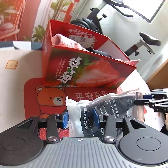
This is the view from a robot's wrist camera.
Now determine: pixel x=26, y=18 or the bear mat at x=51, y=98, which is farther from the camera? pixel x=26, y=18
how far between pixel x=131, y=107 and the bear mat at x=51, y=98 21.7 cm
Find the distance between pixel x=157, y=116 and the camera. 43.3 cm
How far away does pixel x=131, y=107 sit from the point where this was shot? 23.6 cm
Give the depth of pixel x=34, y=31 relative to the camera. 58.8 cm
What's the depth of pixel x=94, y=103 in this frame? 17.3 cm
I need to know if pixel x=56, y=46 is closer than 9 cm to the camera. nope
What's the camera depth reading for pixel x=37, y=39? 66.3 cm
